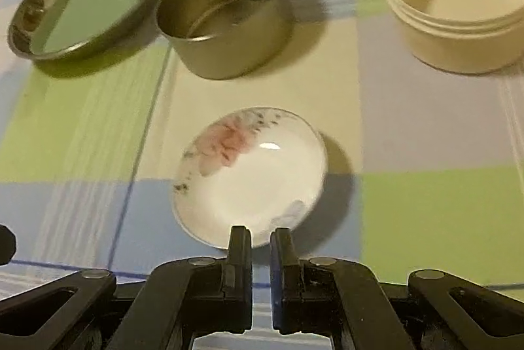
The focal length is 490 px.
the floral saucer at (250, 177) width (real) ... 0.104 m.
